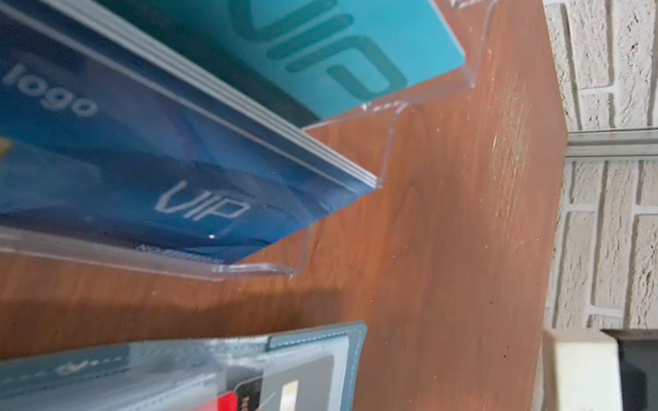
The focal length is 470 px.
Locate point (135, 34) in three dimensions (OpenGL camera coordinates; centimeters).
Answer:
(-2.5, 2.1, -6.5)

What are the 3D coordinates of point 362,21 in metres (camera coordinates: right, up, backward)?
(0.007, 0.032, -0.093)

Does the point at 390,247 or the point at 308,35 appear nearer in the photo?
the point at 308,35

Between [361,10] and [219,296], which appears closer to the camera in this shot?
[361,10]

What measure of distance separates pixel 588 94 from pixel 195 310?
673 millimetres

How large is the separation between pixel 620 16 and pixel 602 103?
0.16 m

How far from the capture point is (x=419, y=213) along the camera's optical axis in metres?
0.28

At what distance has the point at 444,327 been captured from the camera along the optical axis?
1.038 ft

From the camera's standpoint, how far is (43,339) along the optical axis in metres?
0.11

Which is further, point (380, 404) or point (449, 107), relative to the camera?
point (449, 107)

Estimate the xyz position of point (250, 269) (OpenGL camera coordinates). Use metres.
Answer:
(-0.026, -0.021, -0.159)

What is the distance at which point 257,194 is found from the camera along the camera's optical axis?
107 mm

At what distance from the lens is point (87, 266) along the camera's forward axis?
4.55 inches

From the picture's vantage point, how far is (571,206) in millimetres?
722

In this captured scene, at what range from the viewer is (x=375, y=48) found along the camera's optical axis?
10.0 cm

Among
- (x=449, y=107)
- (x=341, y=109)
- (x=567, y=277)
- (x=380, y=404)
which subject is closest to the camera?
(x=341, y=109)

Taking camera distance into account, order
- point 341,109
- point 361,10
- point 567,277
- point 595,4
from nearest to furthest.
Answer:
1. point 361,10
2. point 341,109
3. point 595,4
4. point 567,277

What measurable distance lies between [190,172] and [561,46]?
0.61m

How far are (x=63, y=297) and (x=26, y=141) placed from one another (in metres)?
0.05

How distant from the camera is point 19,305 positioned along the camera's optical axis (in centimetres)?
10.4

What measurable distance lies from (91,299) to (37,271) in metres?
0.01

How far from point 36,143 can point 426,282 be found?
242mm

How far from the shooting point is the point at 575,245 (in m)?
0.70
